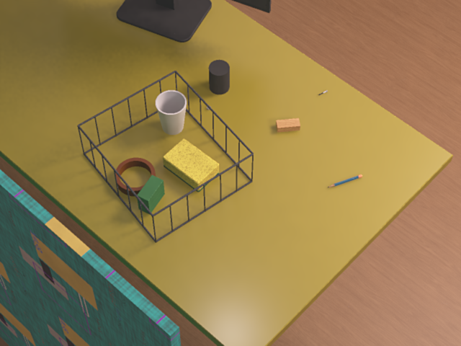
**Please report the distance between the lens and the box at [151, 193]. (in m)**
2.15

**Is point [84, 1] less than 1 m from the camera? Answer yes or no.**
no

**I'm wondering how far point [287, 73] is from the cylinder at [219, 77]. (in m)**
0.20

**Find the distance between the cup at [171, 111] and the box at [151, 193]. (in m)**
0.26

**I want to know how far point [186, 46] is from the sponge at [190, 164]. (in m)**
0.40

